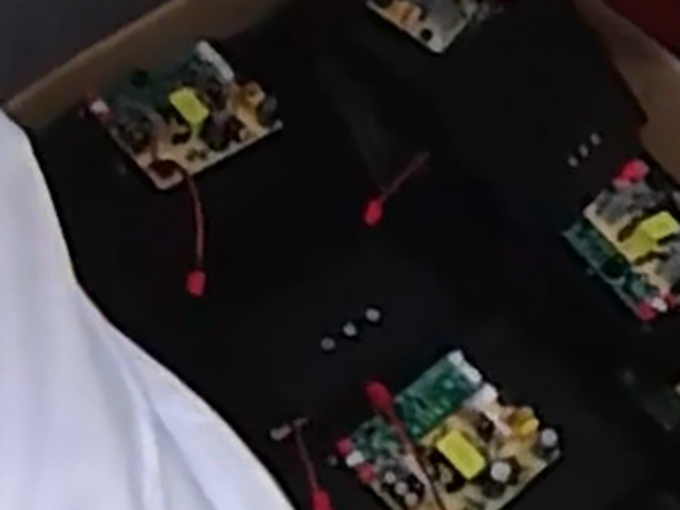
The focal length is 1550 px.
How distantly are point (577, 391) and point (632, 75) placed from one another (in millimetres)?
267

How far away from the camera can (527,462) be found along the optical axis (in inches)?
36.30

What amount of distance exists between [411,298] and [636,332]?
0.567 feet

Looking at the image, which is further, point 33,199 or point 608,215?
point 608,215

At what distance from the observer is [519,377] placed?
0.949 m

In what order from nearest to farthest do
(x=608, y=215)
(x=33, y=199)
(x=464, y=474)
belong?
(x=33, y=199) < (x=464, y=474) < (x=608, y=215)

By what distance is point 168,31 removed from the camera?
1079 millimetres

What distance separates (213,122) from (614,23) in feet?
0.999

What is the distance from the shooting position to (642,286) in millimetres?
1041

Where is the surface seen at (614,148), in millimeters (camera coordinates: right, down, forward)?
(190, -74, 1088)

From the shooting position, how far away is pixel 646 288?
1042 millimetres

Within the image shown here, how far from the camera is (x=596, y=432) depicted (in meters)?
0.962

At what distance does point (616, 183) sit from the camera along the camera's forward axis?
3.522 feet

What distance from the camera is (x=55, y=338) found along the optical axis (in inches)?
11.93

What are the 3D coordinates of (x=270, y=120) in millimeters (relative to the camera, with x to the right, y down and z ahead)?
(-47, -91, 1045)

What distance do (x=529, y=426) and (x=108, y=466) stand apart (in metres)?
0.637

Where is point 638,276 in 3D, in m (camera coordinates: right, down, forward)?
(0.199, 0.014, 1.043)

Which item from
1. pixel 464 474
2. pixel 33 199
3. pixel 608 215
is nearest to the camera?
pixel 33 199

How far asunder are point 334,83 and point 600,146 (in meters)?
0.189

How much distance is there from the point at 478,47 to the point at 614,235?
0.158m

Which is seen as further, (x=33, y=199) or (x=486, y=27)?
(x=486, y=27)

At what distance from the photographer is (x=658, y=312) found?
103.7 cm
